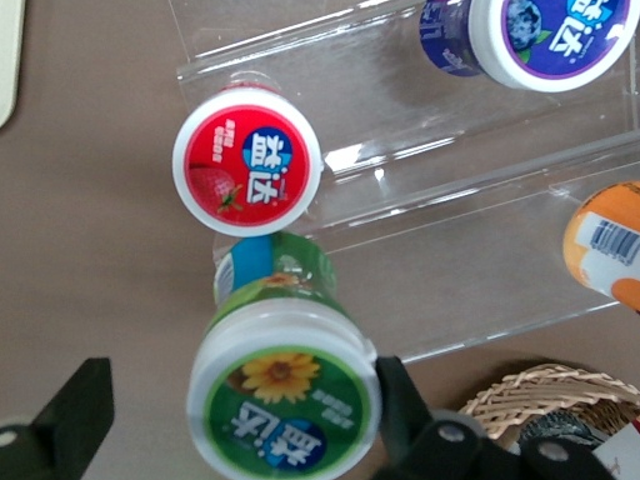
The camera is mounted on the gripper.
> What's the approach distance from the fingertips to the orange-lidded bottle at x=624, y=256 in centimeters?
The forward offset of the orange-lidded bottle at x=624, y=256 from the gripper's fingertips along the tool axis is 3 cm.
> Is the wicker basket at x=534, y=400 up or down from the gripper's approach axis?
In the end effector's frame, the vertical direction toward the wicker basket at x=534, y=400 is down.
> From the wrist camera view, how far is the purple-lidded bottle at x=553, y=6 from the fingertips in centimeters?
The gap between the jaw tips and the purple-lidded bottle at x=553, y=6 is about 16 cm.
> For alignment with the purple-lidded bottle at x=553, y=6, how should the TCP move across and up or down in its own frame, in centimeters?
To line the gripper up with the purple-lidded bottle at x=553, y=6 in its own frame, it should move 10 cm right and 12 cm up.
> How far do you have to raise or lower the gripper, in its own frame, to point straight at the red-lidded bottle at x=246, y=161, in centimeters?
The gripper's vertical error to the red-lidded bottle at x=246, y=161, expressed in its own frame, is 6 cm up.
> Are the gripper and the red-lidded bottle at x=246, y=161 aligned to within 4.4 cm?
No
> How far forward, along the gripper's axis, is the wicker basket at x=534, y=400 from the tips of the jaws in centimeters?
Only counting the approach direction, the wicker basket at x=534, y=400 is forward of the fingertip plane by 18 cm.
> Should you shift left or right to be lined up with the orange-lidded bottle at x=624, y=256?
Relative to the end effector, the orange-lidded bottle at x=624, y=256 falls on the right.
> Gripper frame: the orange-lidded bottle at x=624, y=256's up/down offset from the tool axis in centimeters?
The gripper-frame vertical offset from the gripper line to the orange-lidded bottle at x=624, y=256 comes out to 3 cm up.
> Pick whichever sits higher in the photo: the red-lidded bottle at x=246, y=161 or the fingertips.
In the photo, the red-lidded bottle at x=246, y=161 appears higher than the fingertips.
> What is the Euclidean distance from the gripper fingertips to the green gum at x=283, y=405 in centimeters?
The straight-line distance between the gripper tips and the green gum at x=283, y=405 is 3 cm.
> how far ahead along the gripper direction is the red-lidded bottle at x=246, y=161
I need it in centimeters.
The remaining forward travel before the fingers are even with the red-lidded bottle at x=246, y=161 is 3 cm.
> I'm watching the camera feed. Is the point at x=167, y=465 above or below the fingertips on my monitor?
The point at x=167, y=465 appears below the fingertips in the image.
